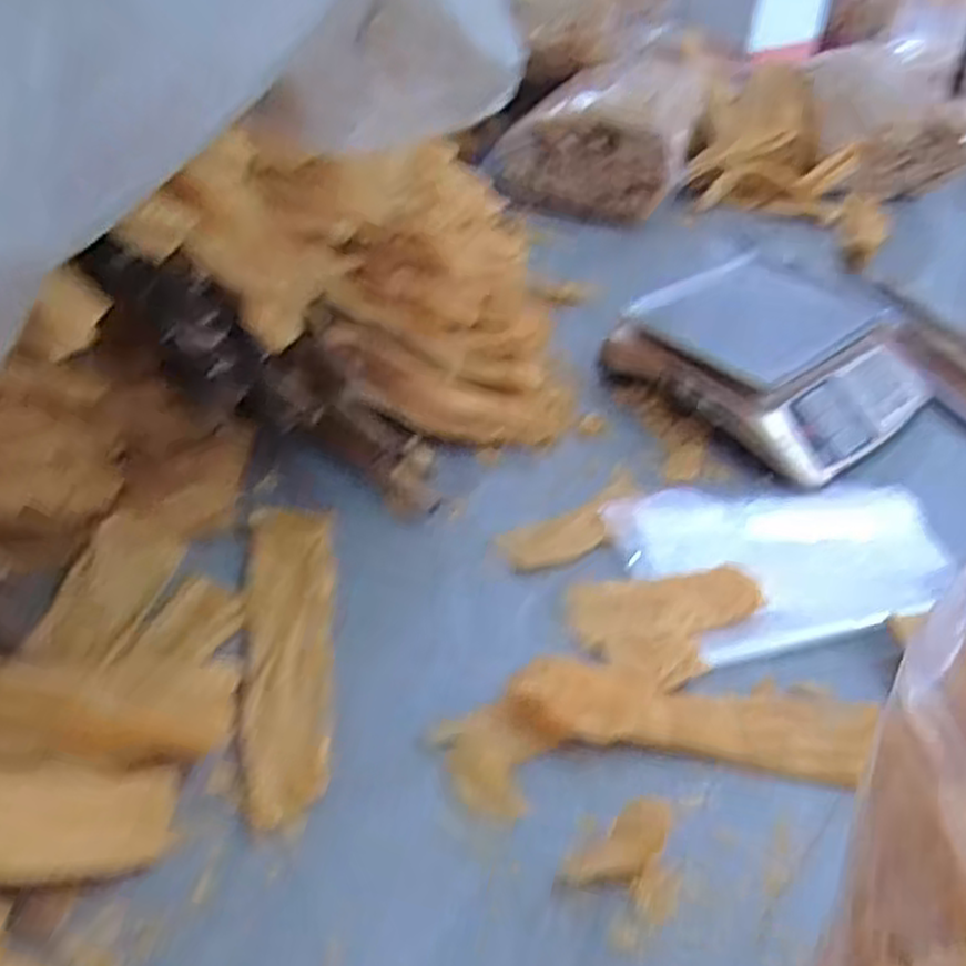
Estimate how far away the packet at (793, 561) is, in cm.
94.9
